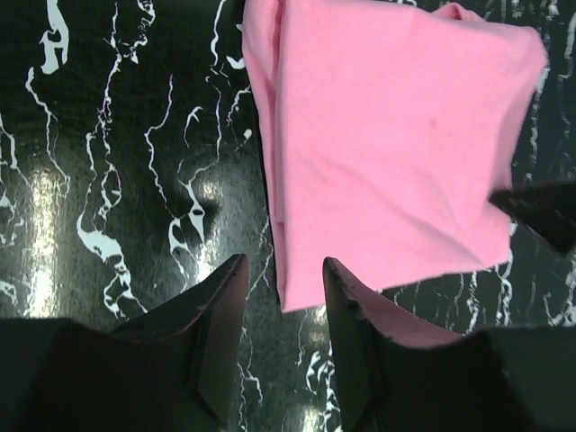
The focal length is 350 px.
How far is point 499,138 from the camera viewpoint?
0.303 metres

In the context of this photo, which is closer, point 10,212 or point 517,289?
point 10,212

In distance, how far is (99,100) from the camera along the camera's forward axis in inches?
8.29

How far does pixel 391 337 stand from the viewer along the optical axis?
0.063 m

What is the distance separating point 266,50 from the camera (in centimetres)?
22.6

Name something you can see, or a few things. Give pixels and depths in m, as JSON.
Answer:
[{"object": "pink t-shirt", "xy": [396, 144], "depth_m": 0.272}]

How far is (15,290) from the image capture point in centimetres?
20.8

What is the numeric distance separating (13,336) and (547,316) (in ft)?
1.748

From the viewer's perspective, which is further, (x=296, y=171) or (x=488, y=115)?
(x=488, y=115)

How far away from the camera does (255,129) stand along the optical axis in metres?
0.251

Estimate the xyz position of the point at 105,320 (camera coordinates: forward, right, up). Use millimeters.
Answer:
(230, -121, -67)

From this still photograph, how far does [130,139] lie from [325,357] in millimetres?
232

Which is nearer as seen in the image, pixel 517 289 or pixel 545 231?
pixel 545 231

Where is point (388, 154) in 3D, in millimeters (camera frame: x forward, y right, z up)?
(270, 76, 50)

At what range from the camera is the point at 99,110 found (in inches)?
8.32

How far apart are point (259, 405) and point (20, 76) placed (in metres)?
0.280

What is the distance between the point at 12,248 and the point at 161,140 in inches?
4.25

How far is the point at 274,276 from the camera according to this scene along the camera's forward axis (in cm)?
27.3
